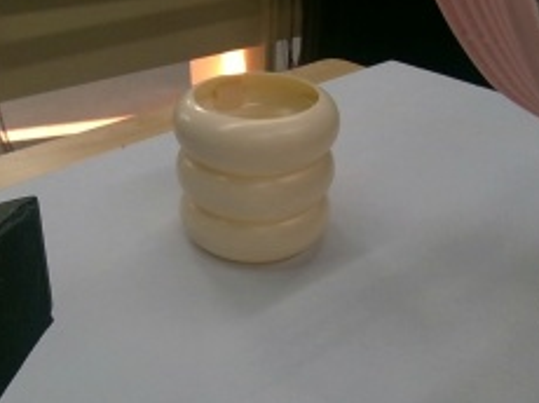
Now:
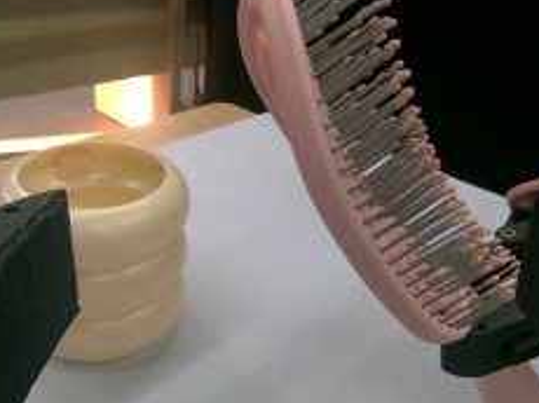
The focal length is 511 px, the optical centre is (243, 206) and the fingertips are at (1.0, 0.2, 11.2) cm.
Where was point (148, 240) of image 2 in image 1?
[303, 152]
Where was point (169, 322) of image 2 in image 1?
[316, 234]
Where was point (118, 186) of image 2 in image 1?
[270, 112]
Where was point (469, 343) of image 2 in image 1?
out of view
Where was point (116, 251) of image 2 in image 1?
[274, 160]
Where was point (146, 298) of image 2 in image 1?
[298, 207]
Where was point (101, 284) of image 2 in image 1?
[259, 190]
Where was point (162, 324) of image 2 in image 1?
[310, 235]
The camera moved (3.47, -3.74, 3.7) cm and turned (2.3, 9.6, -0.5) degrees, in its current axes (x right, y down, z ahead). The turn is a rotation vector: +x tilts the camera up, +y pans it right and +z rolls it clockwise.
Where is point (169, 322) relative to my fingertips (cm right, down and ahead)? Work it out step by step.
In image 1: (316, 234)
Lens distortion: small
Corrected for the turn = (316, 234) rotated by (-2.3, -9.6, 0.5) degrees = (230, 255)
Parallax in y = 255 - 322 = -67 px
Pixels from centre = 255 - 206 = 49 px
Depth = (focal length * move down - pixels from centre * move ahead) / parallax = (511 * (-3.74) - 49 * 3.7) / (-67) = (-1911.14 - 181.3) / (-67) = -2092.44 / (-67) = 31.2 cm
Right of the camera = (x - centre x) * depth / focal length = (169 - 243) * 31.2 / 511 = -4.5 cm
Down from the camera = (y - centre y) * depth / focal length = (322 - 206) * 31.2 / 511 = 7.1 cm
From the fingertips = (right, down, depth) - fingertips = (-4.5, 7.1, 31.2) - (1.0, 0.2, 11.2) = (-5.5, 6.9, 20.0) cm
If I closed now, would that point be between the fingertips? no
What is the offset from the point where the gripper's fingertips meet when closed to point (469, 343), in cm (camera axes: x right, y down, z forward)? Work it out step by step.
In image 1: out of view, so can't triangulate
Depth: about 16.4 cm
Right of the camera = (x - centre x) * depth / focal length = (469 - 243) * 16.4 / 511 = 7.3 cm
Down from the camera = (y - centre y) * depth / focal length = (343 - 206) * 16.4 / 511 = 4.4 cm
From the fingertips = (right, down, depth) - fingertips = (7.3, 4.4, 16.4) - (1.0, 0.2, 11.2) = (6.3, 4.2, 5.2) cm
If I closed now, would that point be between the fingertips? no
